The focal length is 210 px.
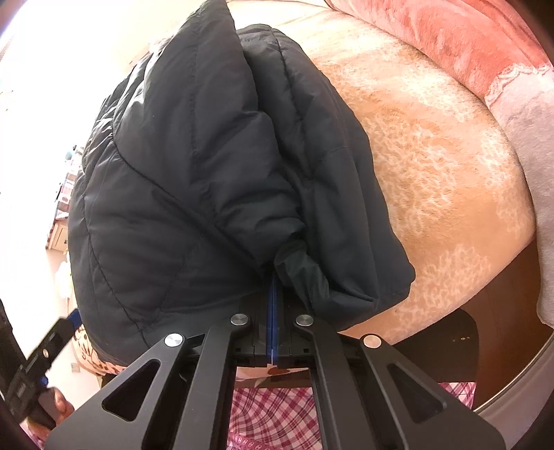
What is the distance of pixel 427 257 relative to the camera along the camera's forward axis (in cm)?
18.6

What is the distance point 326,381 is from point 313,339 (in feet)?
0.066

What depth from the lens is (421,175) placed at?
0.203 meters

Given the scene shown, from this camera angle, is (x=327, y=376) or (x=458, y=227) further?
(x=458, y=227)

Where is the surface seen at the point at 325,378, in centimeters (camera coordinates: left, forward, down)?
(-1.4, 4.9, 4.3)

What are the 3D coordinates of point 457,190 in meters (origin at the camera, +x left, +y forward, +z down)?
(-0.207, 0.176, -0.042)

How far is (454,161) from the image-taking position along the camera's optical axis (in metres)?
0.182

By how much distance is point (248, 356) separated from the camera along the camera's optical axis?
0.212ft

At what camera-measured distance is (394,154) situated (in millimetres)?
224

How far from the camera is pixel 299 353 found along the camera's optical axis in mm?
65

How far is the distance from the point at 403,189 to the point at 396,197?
1.3cm

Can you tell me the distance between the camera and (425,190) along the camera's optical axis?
7.80 inches

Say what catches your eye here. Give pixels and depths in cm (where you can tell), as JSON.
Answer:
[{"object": "dark puffer jacket", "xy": [194, 180]}, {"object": "bed", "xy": [433, 180], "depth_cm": 19.6}]

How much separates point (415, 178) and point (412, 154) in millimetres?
35

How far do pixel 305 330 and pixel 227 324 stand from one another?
0.030m

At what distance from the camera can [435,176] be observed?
0.641ft

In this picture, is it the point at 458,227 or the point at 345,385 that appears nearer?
the point at 345,385
